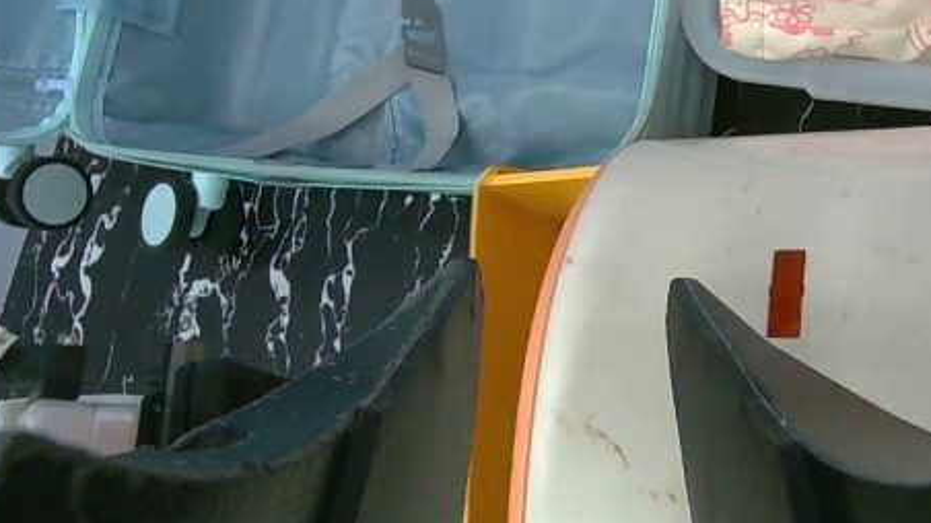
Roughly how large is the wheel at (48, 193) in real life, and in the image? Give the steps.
Actual size ~ 5.2 cm
Opposite edges: (48, 157), (48, 229)
Size in pixels = 229 - 157 = 72 px
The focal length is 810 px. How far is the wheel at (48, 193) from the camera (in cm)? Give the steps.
Distance from the camera = focal length * actual size / size in pixels = 810 * 5.2 / 72 = 58.5 cm
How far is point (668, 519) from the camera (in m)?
0.167
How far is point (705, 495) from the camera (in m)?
0.108
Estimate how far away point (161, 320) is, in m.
0.617
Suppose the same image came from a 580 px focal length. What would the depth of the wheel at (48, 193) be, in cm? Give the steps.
Distance from the camera = focal length * actual size / size in pixels = 580 * 5.2 / 72 = 41.9 cm
